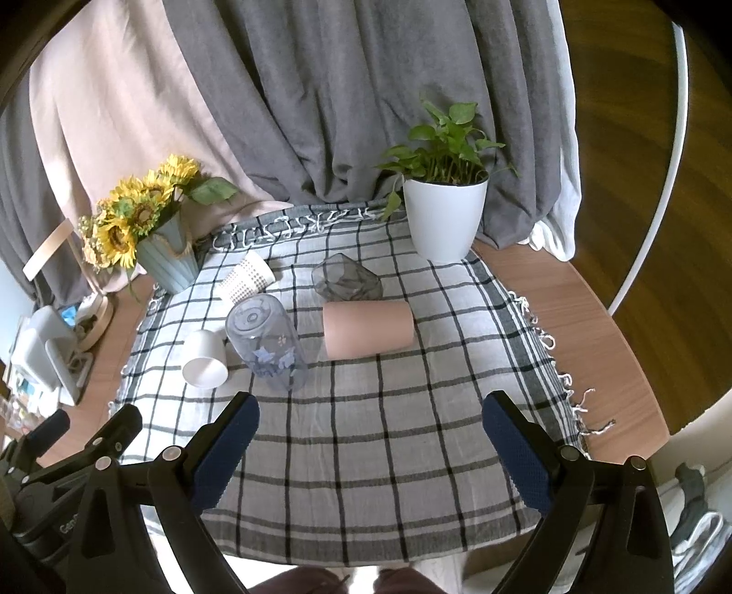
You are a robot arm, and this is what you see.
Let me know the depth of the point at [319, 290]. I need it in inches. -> 17.3 in
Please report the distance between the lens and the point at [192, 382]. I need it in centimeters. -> 33.1 cm
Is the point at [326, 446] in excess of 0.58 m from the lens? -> No
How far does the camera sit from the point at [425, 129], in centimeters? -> 31.8 cm
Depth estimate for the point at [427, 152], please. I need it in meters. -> 0.358 m
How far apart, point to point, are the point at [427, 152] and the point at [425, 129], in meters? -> 0.043 m
